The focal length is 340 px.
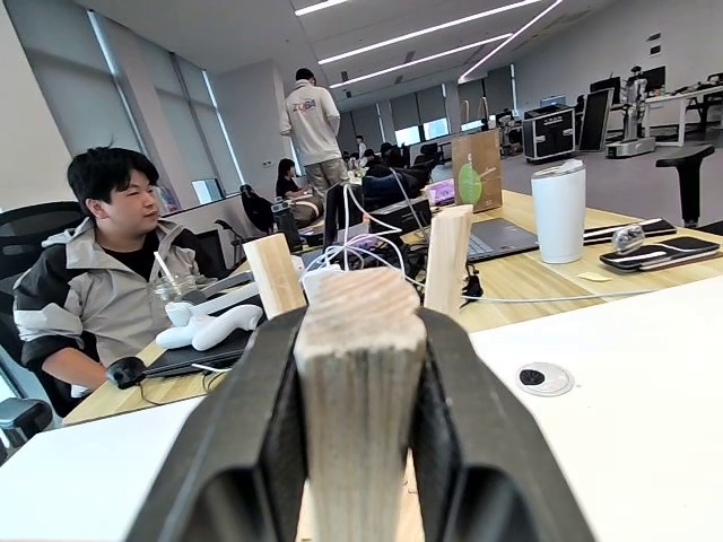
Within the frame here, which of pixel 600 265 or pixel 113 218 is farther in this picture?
pixel 113 218

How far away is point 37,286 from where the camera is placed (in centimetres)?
90.6

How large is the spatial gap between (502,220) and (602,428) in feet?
2.640

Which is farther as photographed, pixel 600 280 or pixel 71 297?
pixel 71 297

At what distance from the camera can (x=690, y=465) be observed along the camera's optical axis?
25.5cm

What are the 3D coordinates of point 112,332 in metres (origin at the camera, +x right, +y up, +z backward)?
(-0.714, -0.118, -0.990)

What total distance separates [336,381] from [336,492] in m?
0.030

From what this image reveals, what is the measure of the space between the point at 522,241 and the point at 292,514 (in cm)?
85.6

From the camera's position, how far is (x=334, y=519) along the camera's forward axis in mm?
82

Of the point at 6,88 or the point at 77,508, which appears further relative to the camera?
the point at 6,88

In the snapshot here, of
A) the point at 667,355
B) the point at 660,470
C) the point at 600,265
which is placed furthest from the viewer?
the point at 600,265

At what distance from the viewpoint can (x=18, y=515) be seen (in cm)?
37.8

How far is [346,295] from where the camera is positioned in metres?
0.083

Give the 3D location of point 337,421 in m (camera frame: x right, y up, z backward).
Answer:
(-0.005, -0.027, -0.070)

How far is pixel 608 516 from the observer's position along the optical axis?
24.0 cm

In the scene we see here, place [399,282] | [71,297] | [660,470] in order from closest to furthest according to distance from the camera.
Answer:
1. [399,282]
2. [660,470]
3. [71,297]

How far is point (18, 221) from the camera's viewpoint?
103.1 centimetres

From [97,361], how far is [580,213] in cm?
124.2

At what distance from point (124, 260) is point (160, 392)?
63.6cm

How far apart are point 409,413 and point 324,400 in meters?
0.018

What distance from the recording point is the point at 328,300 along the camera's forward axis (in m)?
0.081

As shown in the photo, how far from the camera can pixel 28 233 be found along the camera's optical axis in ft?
3.446

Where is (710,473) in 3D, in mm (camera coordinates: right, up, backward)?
(255, -133, -245)
